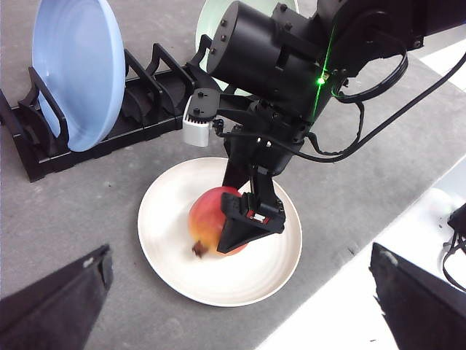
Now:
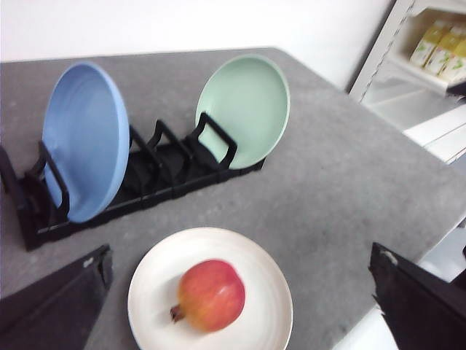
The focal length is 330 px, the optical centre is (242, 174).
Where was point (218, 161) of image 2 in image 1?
[222, 89]
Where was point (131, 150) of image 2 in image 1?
[128, 78]
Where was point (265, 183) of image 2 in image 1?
hidden
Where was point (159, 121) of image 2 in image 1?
[156, 45]
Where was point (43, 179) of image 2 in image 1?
[38, 108]
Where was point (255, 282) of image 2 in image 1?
hidden
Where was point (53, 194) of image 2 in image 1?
[51, 124]
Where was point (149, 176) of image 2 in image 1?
[150, 105]
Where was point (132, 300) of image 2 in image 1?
[142, 226]
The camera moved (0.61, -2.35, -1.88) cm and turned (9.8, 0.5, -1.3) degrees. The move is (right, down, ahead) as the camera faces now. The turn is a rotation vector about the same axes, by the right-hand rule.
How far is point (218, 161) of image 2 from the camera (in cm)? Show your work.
Match in image 1: (222, 89)
Lens distortion: small
With the camera's turn undone = (222, 89) rotated by (-9.8, -0.5, 1.3) degrees = (221, 147)
Parallax in y = 147 - 161 = -14 px
Pixels from centre = 147 - 174 = -27 px
Depth = (focal length * move down - pixels from centre * move ahead) / parallax = (330 * (-2.35) - (-27) * (-1.88)) / (-14) = (-775.5 - 50.76) / (-14) = -826.26 / (-14) = 59.0 cm
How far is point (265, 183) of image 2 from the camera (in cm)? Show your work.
Match in image 1: hidden, so can't triangulate
Depth by eye ~ 63.0 cm
